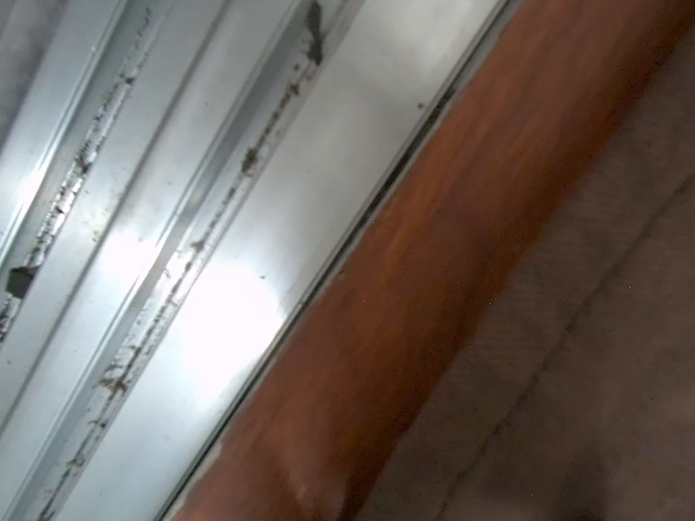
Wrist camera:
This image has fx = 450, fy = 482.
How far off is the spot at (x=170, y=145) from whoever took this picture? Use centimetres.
9.6
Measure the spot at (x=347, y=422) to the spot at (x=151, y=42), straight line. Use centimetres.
7.4
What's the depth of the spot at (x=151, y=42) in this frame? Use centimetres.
9.4
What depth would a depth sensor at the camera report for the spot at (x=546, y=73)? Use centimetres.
6.9
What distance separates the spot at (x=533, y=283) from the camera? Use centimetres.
7.6
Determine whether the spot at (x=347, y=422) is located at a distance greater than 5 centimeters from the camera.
Yep
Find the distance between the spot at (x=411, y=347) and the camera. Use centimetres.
8.4
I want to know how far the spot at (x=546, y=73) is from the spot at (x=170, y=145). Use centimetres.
7.0
